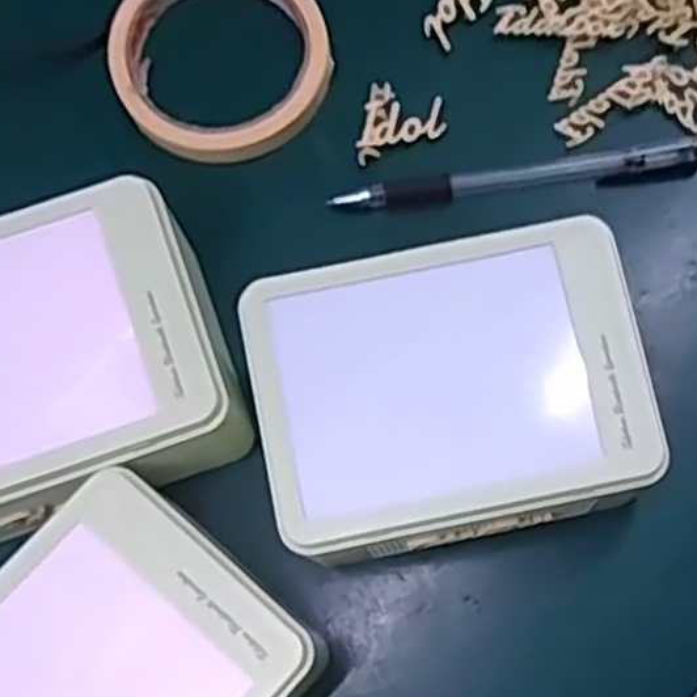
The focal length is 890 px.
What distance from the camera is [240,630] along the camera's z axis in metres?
0.30

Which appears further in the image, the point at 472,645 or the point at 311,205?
the point at 311,205

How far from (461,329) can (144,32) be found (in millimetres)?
218

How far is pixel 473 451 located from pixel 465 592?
2.65 inches

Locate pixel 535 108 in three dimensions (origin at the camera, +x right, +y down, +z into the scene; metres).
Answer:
(0.084, -0.103, 0.414)

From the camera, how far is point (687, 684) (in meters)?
0.32

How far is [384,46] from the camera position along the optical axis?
43.0 cm

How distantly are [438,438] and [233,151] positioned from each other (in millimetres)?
172

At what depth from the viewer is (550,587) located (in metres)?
0.34

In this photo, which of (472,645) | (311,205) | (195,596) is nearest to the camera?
(195,596)

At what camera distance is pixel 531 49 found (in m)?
0.42

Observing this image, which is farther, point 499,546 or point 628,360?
point 499,546

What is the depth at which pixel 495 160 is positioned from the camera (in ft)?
1.33

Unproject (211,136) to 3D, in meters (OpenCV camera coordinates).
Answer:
(-0.056, -0.087, 0.423)

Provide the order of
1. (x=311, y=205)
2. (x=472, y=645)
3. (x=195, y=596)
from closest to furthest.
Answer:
(x=195, y=596) < (x=472, y=645) < (x=311, y=205)

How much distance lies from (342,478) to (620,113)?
0.21 meters

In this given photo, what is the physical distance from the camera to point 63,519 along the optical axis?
1.054 ft

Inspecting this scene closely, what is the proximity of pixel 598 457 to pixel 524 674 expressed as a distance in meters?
0.10

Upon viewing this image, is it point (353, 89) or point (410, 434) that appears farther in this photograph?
point (353, 89)

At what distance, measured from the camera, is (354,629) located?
13.64 inches

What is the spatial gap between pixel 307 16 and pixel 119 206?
0.14 meters

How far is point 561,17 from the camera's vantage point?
1.379ft

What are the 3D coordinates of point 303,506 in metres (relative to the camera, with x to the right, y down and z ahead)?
(-0.015, 0.056, 0.313)
